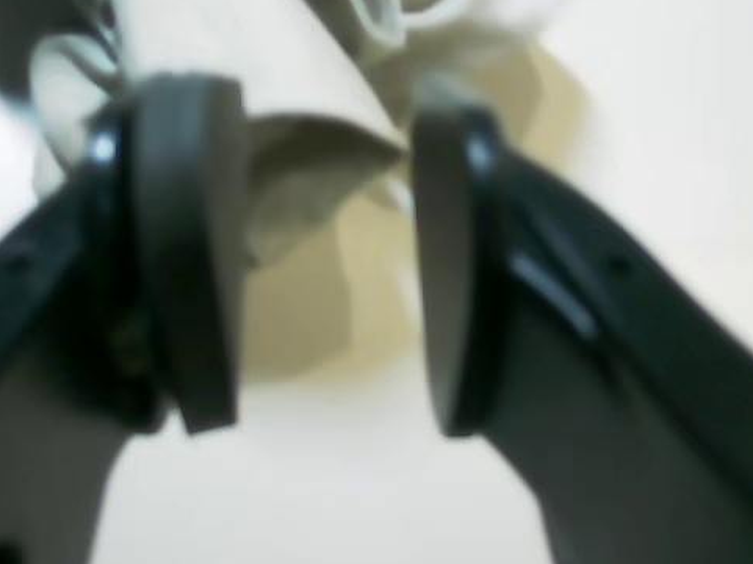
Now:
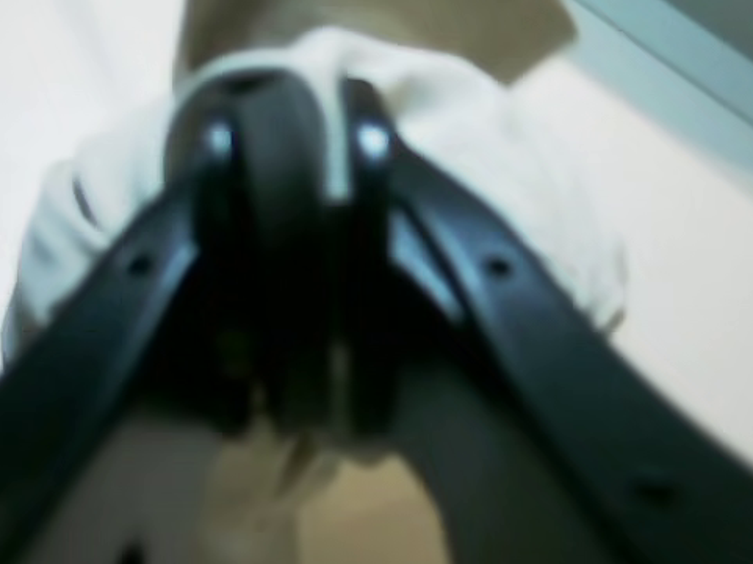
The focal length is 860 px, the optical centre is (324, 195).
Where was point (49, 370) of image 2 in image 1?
on the gripper
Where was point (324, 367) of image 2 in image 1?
on the gripper
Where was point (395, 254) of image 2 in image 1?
on the gripper
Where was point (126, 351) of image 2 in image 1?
on the gripper
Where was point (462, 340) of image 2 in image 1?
on the gripper
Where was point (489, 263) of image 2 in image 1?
on the gripper
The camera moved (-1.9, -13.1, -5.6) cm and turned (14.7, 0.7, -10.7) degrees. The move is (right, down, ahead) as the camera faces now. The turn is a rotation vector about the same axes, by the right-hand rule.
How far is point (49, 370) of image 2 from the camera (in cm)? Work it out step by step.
Match in image 1: it moves with the camera, so can't triangulate
Depth by eye ≈ 7.2 cm
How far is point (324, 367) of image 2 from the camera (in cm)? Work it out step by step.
Match in image 1: it moves with the camera, so can't triangulate
Depth by eye ≈ 10.2 cm
